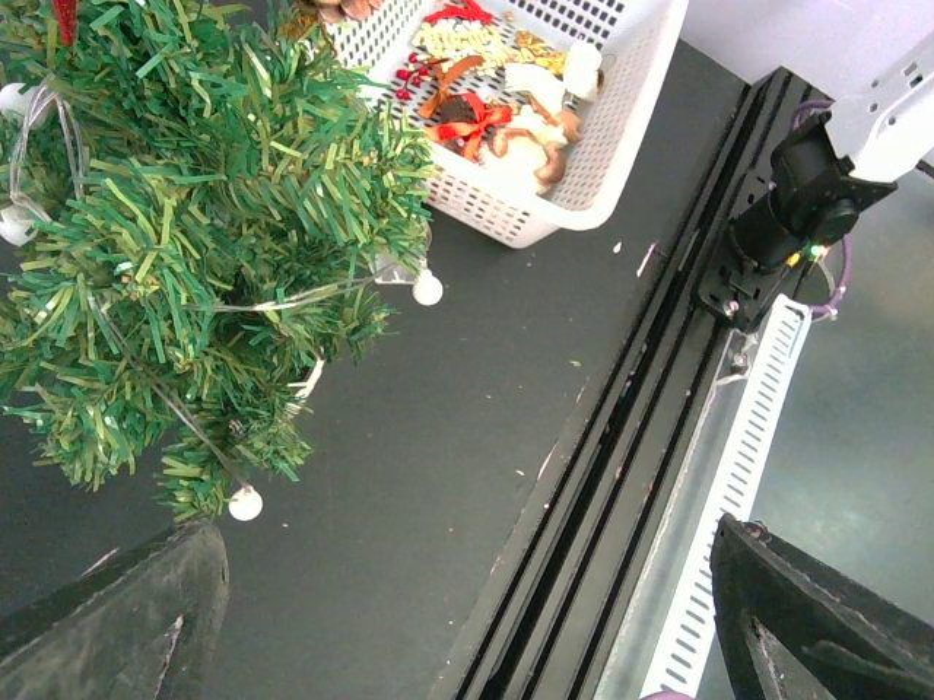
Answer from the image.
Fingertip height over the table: 31 cm
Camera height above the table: 41 cm
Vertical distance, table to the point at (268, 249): 20 cm
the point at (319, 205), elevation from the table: 25 cm
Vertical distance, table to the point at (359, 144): 27 cm
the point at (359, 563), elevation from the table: 0 cm
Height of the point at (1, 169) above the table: 23 cm
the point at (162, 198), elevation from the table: 24 cm
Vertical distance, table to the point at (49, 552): 0 cm
